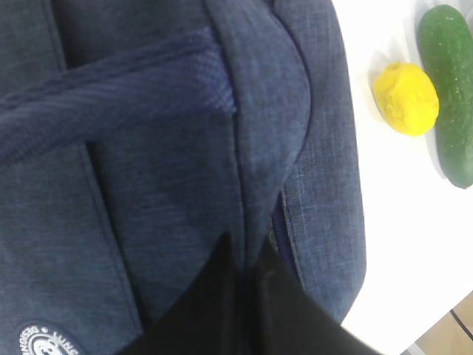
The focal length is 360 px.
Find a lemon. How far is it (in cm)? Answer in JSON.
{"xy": [406, 98], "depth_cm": 30.2}
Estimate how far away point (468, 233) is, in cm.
38.0
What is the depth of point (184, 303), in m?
0.079
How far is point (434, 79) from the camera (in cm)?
31.7
